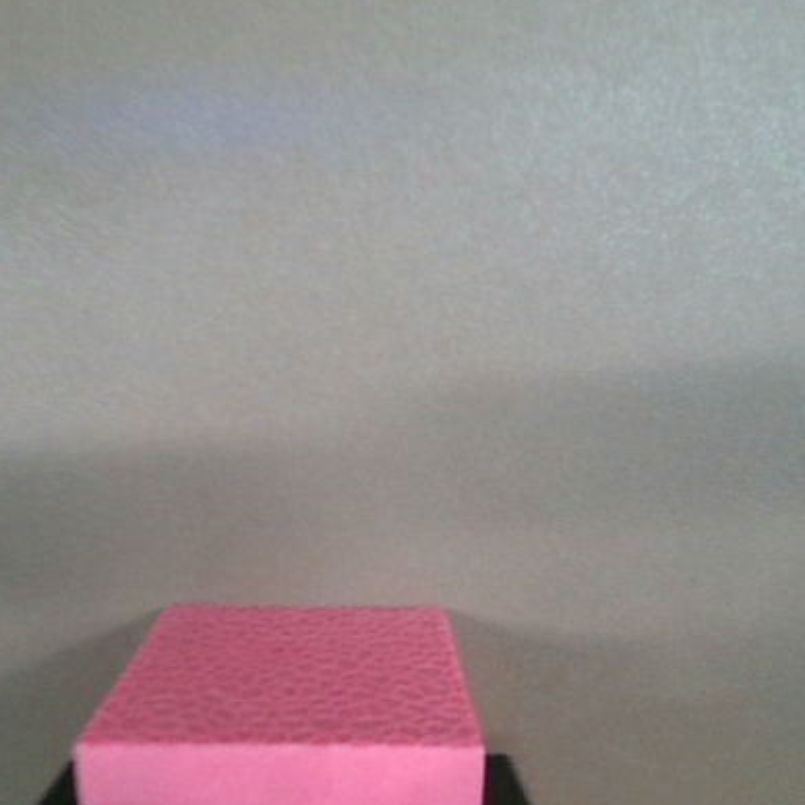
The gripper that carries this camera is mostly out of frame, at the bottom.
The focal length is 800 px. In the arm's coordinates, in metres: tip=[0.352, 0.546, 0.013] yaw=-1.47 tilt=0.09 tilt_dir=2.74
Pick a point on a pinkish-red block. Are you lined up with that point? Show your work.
Pinkish-red block: at (276, 787)
Where the gripper would land: (293, 781)
Gap right in the image ≈ 0.003 m
Gap up in the image ≈ 0.025 m
Image right, in the arm's axes = (cos(yaw), sin(yaw)) = (cos(-1.47), sin(-1.47)) = (0.101, -0.995)
Image up, in the arm's axes = (-sin(yaw), cos(yaw)) = (0.995, 0.101)
Move = gap right * image right + gap up * image up = 0.003 * (0.101, -0.995) + 0.025 * (0.995, 0.101) = (0.025, 0.000) m
Target = tip + move = (0.352, 0.546) + (0.025, 0.000) = (0.377, 0.546) m
Distance to move = sqrt(0.025^2 + 0.000^2) = 0.025 m
Lined up (within 0.02 m)? 0.025 >= 0.02, so no
